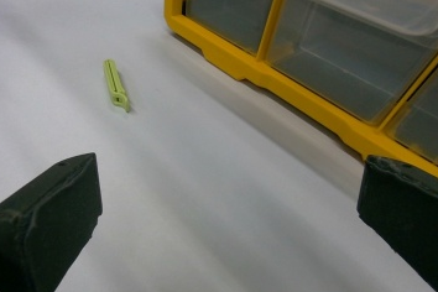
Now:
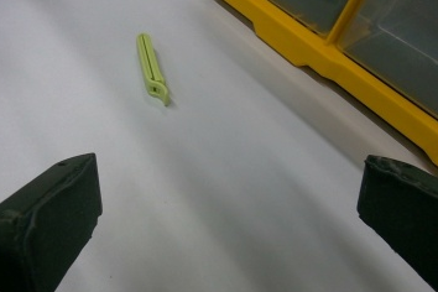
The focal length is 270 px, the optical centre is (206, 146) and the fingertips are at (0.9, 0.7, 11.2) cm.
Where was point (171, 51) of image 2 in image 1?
[133, 72]
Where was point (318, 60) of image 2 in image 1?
[253, 73]
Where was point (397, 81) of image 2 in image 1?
[313, 84]
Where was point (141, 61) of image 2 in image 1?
[107, 79]
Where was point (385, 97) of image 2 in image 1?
[305, 96]
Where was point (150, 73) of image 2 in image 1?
[113, 87]
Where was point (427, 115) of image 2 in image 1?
[337, 108]
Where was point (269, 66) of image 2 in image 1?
[215, 81]
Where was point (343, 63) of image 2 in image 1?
[270, 73]
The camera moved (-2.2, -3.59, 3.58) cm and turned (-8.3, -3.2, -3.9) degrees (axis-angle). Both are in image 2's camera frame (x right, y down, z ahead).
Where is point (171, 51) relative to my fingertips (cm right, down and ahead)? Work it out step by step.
Same point in image 1: (133, 72)
Lens distortion: small
With the camera's turn undone = (133, 72) rotated by (8.3, 3.2, 3.9) degrees = (152, 25)
Disparity in y = 25 - 51 = -26 px
Pixels from centre = 25 - 146 = -121 px
Depth = (focal length × move down - pixels from centre × move ahead) / disparity = (270 × (-3.59) - (-121) × 3.58) / (-26) = (-969.3 - (-433.18)) / (-26) = -536.12 / (-26) = 20.6 cm
Right of the camera = (x - centre x) × depth / focal length = (171 - 206) × 20.6 / 270 = -2.7 cm
Down from the camera = (y - centre y) × depth / focal length = (51 - 146) × 20.6 / 270 = -7.2 cm
Offset = (right, down, depth) - fingertips = (-2.7, -7.2, 20.6) - (0.9, 0.7, 11.2) = (-3.6, -7.9, 9.4) cm
If I closed now, would that point be between the fingertips? no
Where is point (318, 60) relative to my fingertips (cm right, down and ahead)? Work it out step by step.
Same point in image 1: (253, 73)
Lens distortion: small
With the camera's turn undone = (253, 73) rotated by (8.3, 3.2, 3.9) degrees = (278, 32)
Disparity in x = 278 - 318 = -40 px
Pixels from centre = 278 - 206 = 72 px
Depth = (focal length × move right - pixels from centre × move ahead) / disparity = (270 × (-2.2) - 72 × 3.58) / (-40) = (-594 - 257.76) / (-40) = -851.76 / (-40) = 21.3 cm
Right of the camera = (x - centre x) × depth / focal length = (318 - 206) × 21.3 / 270 = 8.8 cm
Down from the camera = (y - centre y) × depth / focal length = (60 - 146) × 21.3 / 270 = -6.8 cm
Offset = (right, down, depth) - fingertips = (8.8, -6.8, 21.3) - (0.9, 0.7, 11.2) = (7.9, -7.5, 10.1) cm
If I closed now, would that point be between the fingertips? no
